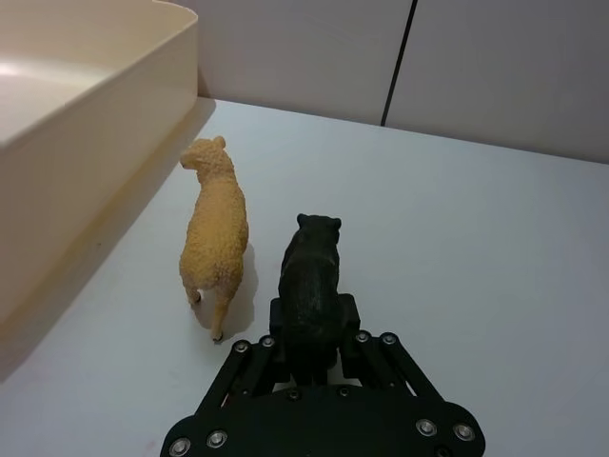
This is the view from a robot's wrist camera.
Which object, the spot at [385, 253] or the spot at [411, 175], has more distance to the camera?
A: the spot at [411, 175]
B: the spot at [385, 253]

A

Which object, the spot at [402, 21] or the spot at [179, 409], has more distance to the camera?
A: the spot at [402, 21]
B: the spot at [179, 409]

A

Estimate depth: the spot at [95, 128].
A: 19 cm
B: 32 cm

A

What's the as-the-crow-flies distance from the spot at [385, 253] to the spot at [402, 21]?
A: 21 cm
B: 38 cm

A

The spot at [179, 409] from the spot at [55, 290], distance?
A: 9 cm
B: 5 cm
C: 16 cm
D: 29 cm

A

